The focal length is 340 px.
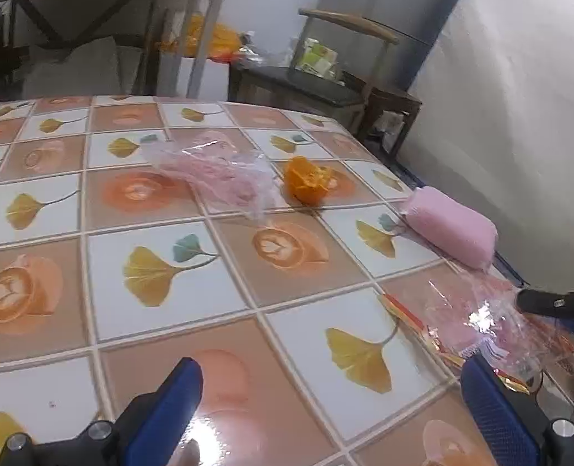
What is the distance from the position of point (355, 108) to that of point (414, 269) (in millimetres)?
1054

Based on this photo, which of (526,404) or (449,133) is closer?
(526,404)

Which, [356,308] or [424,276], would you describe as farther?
[424,276]

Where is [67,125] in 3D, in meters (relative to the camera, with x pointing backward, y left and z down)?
(-0.349, 0.278, -0.141)

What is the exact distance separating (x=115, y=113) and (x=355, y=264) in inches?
14.68

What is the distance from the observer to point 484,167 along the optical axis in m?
1.41

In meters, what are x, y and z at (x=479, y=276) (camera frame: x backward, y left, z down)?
(-0.301, -0.193, 0.041)

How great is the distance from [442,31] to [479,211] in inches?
43.40

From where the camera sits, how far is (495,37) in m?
1.30

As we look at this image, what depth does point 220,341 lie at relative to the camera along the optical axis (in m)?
0.18

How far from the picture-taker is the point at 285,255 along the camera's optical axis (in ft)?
0.84

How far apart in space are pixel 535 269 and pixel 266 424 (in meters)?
1.51

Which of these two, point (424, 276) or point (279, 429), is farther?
point (424, 276)

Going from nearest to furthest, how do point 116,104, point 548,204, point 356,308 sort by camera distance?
1. point 356,308
2. point 116,104
3. point 548,204

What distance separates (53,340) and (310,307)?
161 mm

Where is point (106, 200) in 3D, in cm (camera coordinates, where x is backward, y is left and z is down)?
(-25.3, 15.0, -3.0)

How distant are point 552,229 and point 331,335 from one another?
55.99 inches

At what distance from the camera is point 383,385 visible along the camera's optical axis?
0.18 m

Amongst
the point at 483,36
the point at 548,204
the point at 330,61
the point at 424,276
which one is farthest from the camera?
the point at 330,61

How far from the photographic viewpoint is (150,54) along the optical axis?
1.43 meters

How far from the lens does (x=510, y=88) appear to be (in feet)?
4.14

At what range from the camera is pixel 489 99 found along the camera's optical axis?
4.490ft

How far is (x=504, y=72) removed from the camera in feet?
4.21
